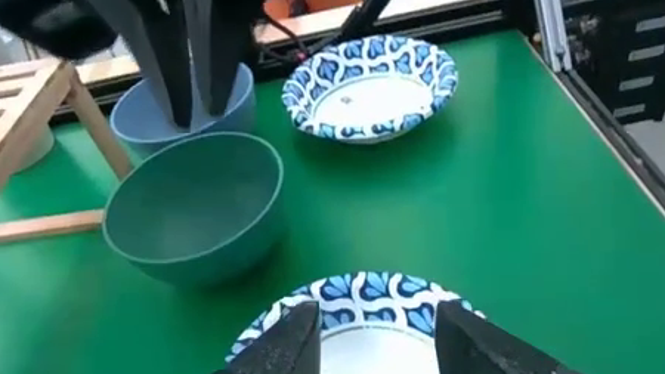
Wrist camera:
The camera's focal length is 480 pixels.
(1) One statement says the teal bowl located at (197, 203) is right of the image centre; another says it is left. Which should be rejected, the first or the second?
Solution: the first
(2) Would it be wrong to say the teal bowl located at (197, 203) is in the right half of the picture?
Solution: yes
